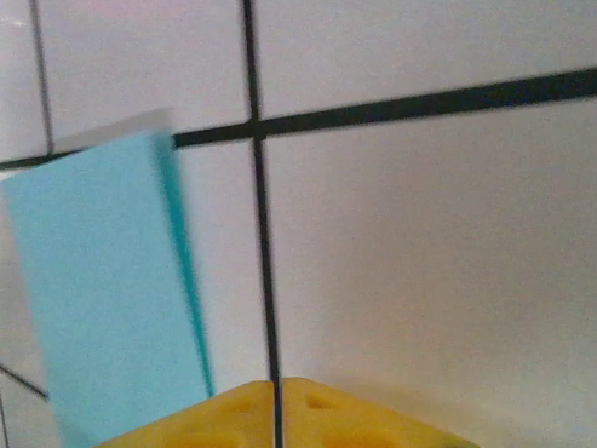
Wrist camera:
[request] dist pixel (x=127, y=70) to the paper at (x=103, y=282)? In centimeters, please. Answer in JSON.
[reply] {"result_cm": 6.8}
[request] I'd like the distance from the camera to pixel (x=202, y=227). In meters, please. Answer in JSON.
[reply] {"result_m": 0.117}
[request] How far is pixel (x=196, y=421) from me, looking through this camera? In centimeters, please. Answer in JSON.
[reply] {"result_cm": 7.2}
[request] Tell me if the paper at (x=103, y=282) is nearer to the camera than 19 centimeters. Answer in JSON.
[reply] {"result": true}
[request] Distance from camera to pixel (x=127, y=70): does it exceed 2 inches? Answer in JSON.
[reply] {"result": true}
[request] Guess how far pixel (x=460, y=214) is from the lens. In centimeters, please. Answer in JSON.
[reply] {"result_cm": 7.8}
